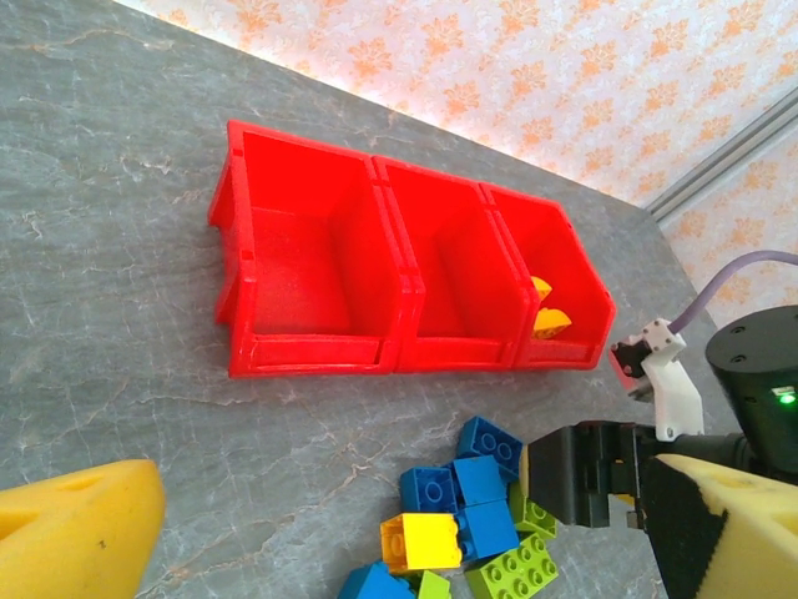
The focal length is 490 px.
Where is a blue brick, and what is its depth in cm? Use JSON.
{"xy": [425, 487], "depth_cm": 33.4}
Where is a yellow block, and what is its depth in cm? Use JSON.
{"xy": [419, 542], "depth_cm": 30.1}
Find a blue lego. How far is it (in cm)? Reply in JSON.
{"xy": [483, 437], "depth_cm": 38.1}
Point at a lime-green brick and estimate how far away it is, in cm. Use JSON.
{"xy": [530, 518], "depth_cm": 36.6}
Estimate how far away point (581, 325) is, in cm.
50.2
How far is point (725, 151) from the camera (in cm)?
82.4
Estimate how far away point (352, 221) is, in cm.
41.7
